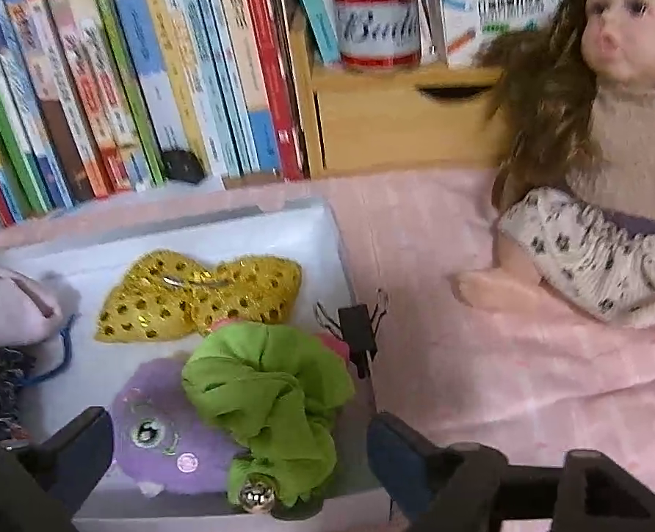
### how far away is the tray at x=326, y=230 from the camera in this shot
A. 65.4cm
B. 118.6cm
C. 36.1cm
C

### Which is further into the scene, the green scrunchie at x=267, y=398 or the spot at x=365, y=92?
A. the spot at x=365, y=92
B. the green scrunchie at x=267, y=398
A

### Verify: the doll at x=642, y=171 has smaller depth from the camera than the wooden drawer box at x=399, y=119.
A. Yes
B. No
A

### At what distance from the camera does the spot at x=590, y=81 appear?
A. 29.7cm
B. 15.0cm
A

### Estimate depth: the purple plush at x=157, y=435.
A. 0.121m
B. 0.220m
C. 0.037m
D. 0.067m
B

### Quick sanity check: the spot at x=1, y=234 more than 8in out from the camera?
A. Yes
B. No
A

